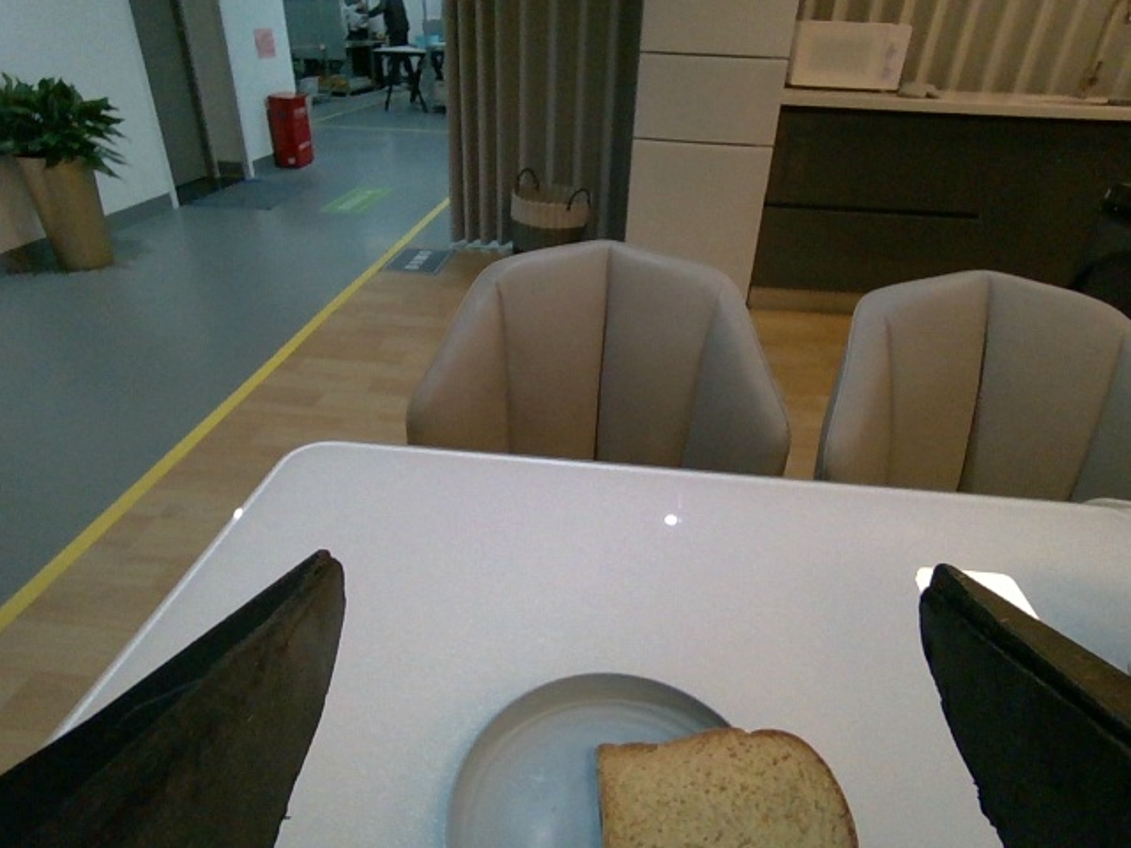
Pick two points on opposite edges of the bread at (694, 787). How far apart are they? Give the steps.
True span ≈ 13.8 cm
Opposite edges: (599, 787), (840, 787)
Apparent span = 840 - 599 = 241 px
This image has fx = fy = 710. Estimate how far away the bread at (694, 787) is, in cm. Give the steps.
Depth = focal length * true span / apparent span = 710 * 13.8 / 241 = 40.7 cm
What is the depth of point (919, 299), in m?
0.887
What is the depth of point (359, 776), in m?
0.452
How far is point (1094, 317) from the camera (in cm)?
87.5
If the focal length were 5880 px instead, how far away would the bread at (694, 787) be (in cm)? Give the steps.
Depth = focal length * true span / apparent span = 5880 * 13.8 / 241 = 336.7 cm
